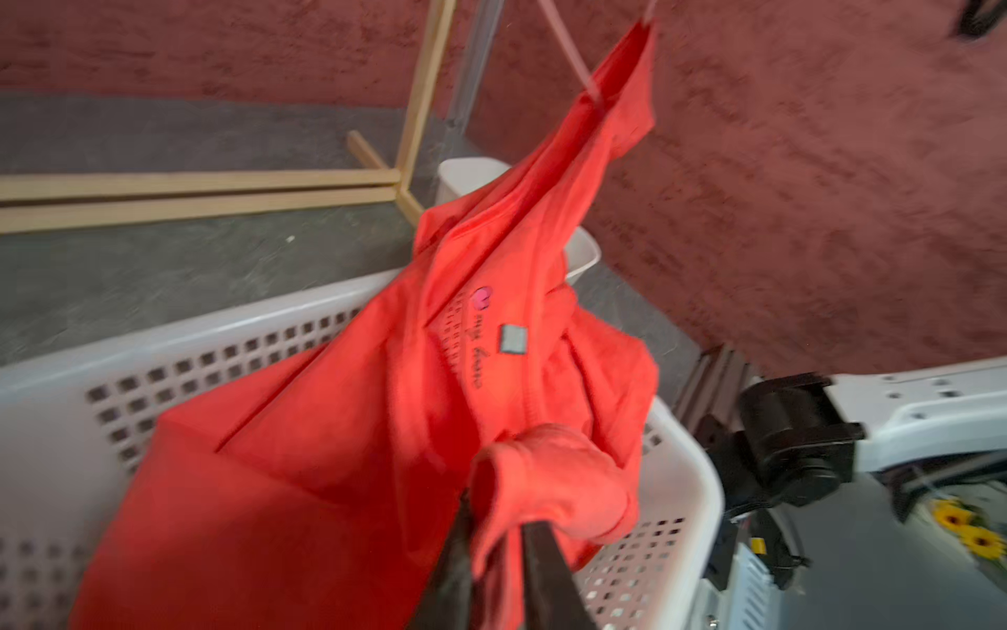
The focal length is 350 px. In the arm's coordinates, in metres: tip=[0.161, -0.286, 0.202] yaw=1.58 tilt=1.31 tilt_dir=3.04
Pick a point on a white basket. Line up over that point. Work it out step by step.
White basket: at (85, 399)
Going straight down, the gripper lands at: (500, 512)
Offset right in the picture ≈ -0.158 m
Offset up in the picture ≈ 0.056 m
Picture right, in the arm's axes = (cos(yaw), sin(yaw)) = (cos(1.58), sin(1.58)) = (-0.009, 1.000)
Picture up, in the arm's axes = (-sin(yaw), cos(yaw)) = (-1.000, -0.009)
Move = offset right * picture right + offset up * picture up = -0.158 * (-0.009, 1.000) + 0.056 * (-1.000, -0.009) = (-0.055, -0.159) m
New position = tip + move = (0.161, -0.286) + (-0.055, -0.159) = (0.106, -0.445) m
Distance to move = sqrt((-0.055)^2 + (-0.159)^2) = 0.168 m
Lined up before the move (within 0.02 m)? 0.168 >= 0.02, so no
